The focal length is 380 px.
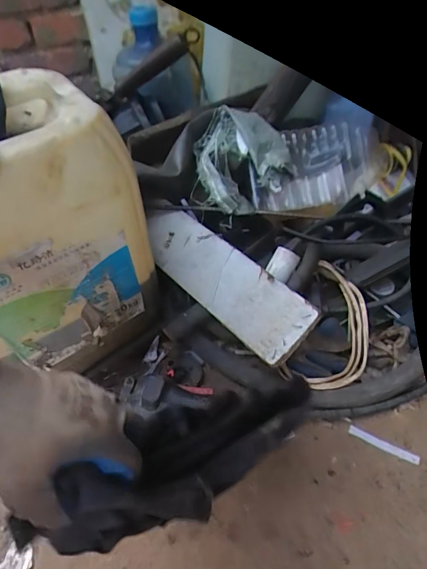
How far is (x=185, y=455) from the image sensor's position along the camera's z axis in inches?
13.36

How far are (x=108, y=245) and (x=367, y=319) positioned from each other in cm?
39.1

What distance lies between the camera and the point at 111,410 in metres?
0.273

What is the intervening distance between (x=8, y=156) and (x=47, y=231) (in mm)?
83

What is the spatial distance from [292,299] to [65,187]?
31.1cm

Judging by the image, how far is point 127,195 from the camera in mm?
432

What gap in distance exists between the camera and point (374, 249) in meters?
0.605

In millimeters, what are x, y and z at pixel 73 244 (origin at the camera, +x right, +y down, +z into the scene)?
(-159, -46, 427)

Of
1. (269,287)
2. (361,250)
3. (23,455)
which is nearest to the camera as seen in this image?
(23,455)

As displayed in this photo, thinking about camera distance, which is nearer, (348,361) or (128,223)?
(128,223)

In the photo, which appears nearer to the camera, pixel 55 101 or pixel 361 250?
pixel 55 101

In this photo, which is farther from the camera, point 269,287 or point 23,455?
point 269,287

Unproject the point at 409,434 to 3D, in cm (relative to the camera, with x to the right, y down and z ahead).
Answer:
(26.2, 20.1, 50.3)

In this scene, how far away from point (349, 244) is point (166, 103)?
467mm

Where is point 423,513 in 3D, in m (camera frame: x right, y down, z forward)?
(0.247, 0.268, 0.441)

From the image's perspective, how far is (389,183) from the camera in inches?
26.13

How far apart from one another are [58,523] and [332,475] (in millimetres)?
353

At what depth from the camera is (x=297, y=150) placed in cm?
65.5

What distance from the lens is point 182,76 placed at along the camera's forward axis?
66.3 cm

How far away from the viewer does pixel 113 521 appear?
0.809 ft

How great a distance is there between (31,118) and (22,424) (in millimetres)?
384

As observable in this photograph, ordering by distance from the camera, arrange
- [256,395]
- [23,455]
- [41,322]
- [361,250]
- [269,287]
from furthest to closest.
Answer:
[361,250] → [269,287] → [41,322] → [256,395] → [23,455]

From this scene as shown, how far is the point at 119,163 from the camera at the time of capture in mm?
412
